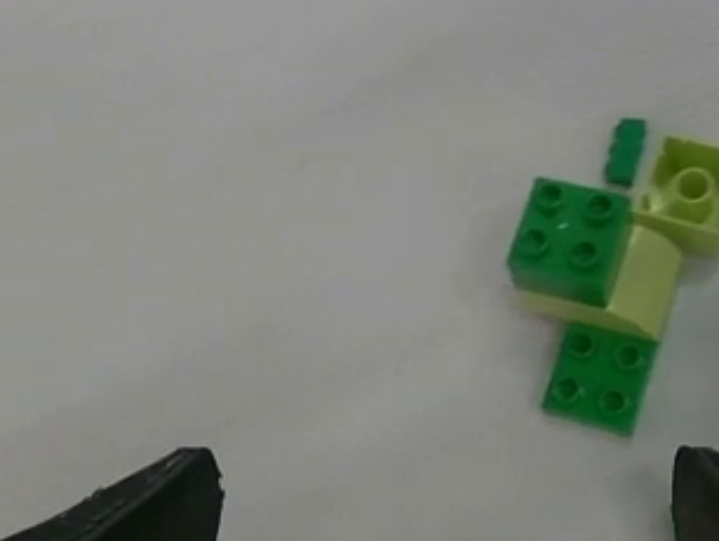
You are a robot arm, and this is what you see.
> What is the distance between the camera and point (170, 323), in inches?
Close to 14.7 inches.
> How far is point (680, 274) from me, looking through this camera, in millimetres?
Somewhere near 311 millimetres.
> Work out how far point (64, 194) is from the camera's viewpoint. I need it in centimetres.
Close to 41.7 centimetres.
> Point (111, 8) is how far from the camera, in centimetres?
45.2 centimetres from the camera.
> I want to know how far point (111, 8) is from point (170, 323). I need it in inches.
They're about 6.5 inches apart.
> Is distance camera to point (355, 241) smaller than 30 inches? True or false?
true
